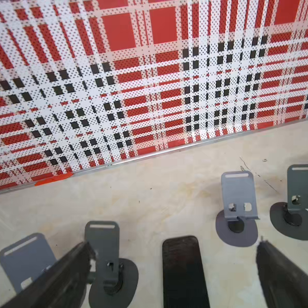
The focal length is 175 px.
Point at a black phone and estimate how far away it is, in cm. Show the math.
Pixel: (183, 274)
Opposite edges: (162, 273), (203, 272)
Size in pixels = √((203 - 162)² + (273 - 272)²) = 41 px
Actual size ≈ 7.3 cm
Distance = focal length · actual size / size in pixels = 175 · 7.3 / 41 = 31.2 cm
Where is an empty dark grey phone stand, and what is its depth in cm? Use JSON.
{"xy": [107, 249], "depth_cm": 26.0}
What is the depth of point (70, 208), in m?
0.447
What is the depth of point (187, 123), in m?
0.639
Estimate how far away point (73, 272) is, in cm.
7.9
